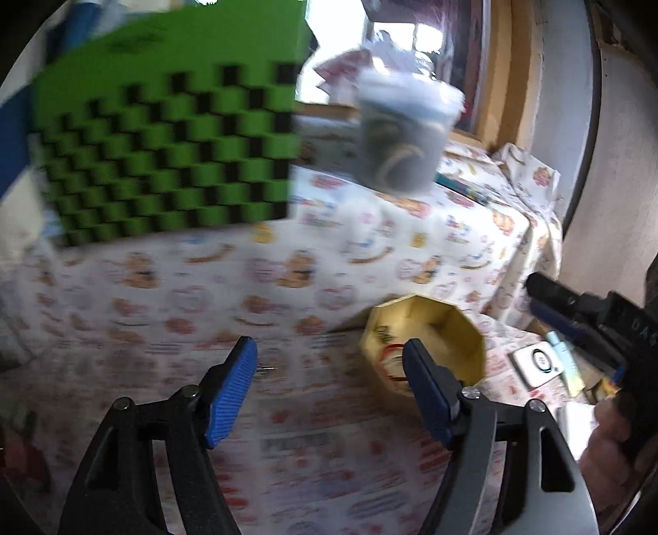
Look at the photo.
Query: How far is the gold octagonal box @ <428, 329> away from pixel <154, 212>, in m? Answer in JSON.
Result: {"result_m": 0.281}
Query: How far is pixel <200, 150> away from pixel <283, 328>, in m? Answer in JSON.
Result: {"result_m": 0.182}
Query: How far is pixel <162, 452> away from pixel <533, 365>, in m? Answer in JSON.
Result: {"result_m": 0.406}
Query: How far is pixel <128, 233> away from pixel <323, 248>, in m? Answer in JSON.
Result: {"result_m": 0.143}
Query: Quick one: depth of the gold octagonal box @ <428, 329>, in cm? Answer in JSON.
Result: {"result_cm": 26.8}
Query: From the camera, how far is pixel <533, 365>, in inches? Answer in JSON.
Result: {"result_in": 8.9}
